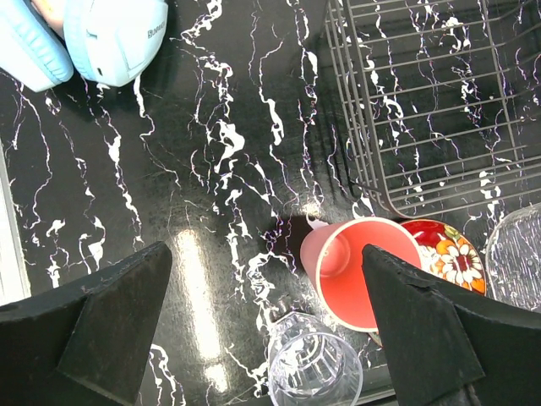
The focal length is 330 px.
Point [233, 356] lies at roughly 36.5 centimetres from the camera.
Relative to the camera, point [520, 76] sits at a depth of 40.7 centimetres.
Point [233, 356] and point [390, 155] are 29.2 centimetres apart.
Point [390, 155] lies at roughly 38.7 centimetres from the camera.
